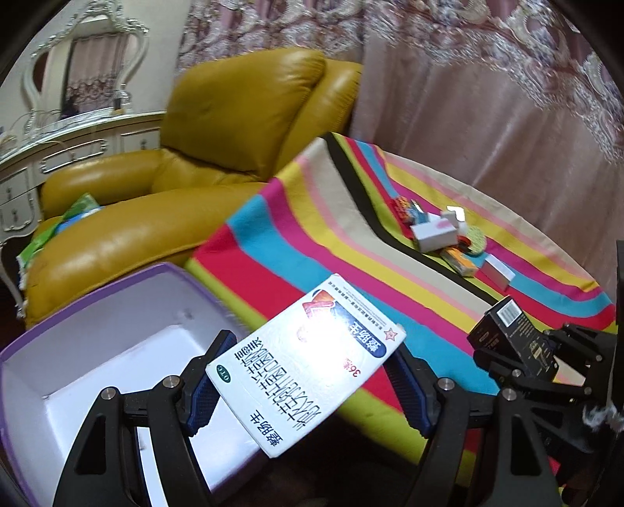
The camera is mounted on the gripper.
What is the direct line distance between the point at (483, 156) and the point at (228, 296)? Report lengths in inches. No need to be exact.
27 inches
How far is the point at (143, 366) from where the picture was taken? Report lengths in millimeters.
255 millimeters
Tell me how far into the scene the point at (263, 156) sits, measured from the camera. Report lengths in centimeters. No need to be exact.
51 centimeters
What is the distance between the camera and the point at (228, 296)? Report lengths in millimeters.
261 millimeters
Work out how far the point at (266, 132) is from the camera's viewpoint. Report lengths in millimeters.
484 millimeters
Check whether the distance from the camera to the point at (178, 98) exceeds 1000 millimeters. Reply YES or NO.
NO
